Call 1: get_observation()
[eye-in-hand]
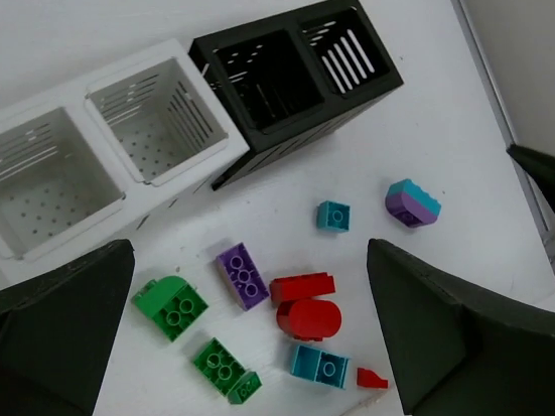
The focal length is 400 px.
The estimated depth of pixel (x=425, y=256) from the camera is 536 millimeters.
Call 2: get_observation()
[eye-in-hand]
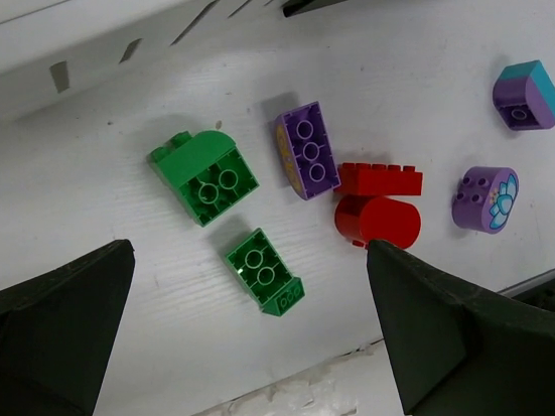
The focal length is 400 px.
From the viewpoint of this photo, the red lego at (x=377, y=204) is 301 millimeters away.
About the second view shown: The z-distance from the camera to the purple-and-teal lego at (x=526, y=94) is 362 millimeters.
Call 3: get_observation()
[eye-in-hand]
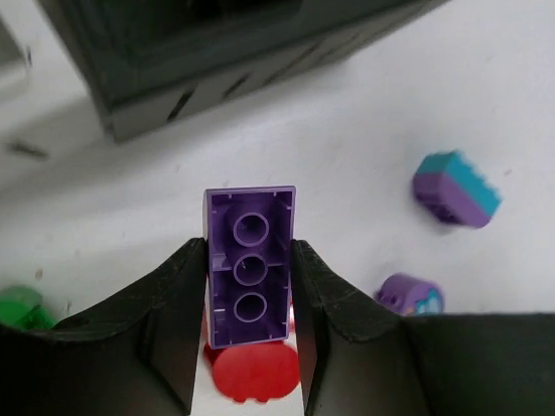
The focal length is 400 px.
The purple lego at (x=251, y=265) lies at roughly 147 millimeters from the camera.
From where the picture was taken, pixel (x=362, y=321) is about 73 millimeters away.
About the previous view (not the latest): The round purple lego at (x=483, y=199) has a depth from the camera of 357 millimeters.
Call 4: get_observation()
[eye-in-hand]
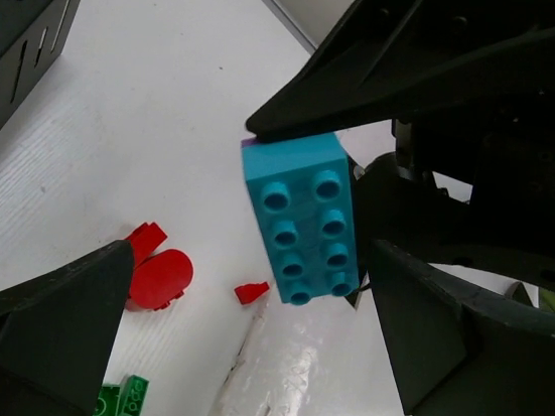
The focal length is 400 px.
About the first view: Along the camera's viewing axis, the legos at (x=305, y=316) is 410 millimeters out.
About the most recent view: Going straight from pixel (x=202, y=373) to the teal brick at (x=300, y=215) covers 298 millimeters.
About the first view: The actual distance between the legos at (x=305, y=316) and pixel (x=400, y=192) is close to 205 millimeters.
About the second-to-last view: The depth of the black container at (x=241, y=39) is 143 millimeters.
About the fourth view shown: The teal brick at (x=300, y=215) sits 124 millimeters from the camera.
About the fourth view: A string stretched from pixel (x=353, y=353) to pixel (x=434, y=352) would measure 429 millimeters.
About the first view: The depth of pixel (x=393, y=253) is 125 millimeters.
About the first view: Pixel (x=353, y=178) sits 511 millimeters from the camera.
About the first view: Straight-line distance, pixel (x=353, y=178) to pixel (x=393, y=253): 395 millimeters.
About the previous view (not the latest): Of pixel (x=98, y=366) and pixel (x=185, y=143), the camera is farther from pixel (x=185, y=143).
